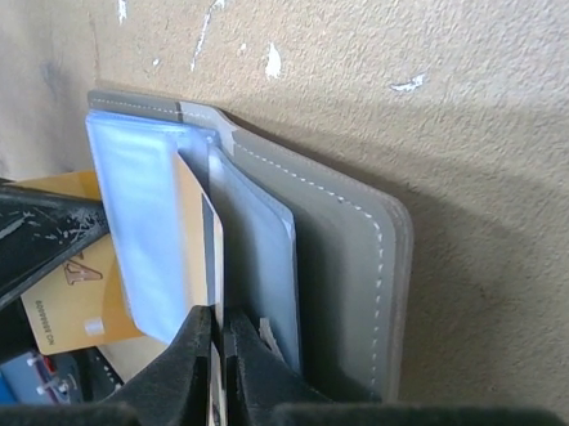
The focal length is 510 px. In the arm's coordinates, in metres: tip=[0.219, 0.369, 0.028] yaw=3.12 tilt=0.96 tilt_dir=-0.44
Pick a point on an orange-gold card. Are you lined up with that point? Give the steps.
Orange-gold card: at (75, 306)
Where the gripper would land, going straight down: (263, 293)
Error right in the picture ≈ -0.089 m
Error up in the picture ≈ -0.043 m
Picture right, in the arm's axes = (cos(yaw), sin(yaw)) = (cos(3.12), sin(3.12)) = (-1.000, 0.022)
Picture up, in the arm's axes = (-sin(yaw), cos(yaw)) = (-0.022, -1.000)
Move = error right · picture right + error up · picture up = -0.089 · (-1.000, 0.022) + (-0.043) · (-0.022, -1.000) = (0.090, 0.041) m
Goal = tip + move = (0.219, 0.369) + (0.090, 0.041) = (0.309, 0.410) m
Length of the move = √(0.090² + 0.041²) = 0.099 m
Lined up (within 0.02 m)? 0.099 ≥ 0.02, so no
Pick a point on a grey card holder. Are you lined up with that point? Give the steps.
Grey card holder: at (355, 236)
Where the gripper would land, going straight down: (263, 293)
Error right in the picture ≈ 0.038 m
Error up in the picture ≈ 0.040 m
Picture right, in the arm's axes = (cos(yaw), sin(yaw)) = (cos(3.12), sin(3.12)) = (-1.000, 0.022)
Picture up, in the arm's axes = (-sin(yaw), cos(yaw)) = (-0.022, -1.000)
Move = error right · picture right + error up · picture up = 0.038 · (-1.000, 0.022) + 0.040 · (-0.022, -1.000) = (-0.039, -0.039) m
Goal = tip + move = (0.219, 0.369) + (-0.039, -0.039) = (0.180, 0.330) m
Length of the move = √((-0.039)² + (-0.039)²) = 0.055 m
Lined up (within 0.02 m)? 0.055 ≥ 0.02, so no
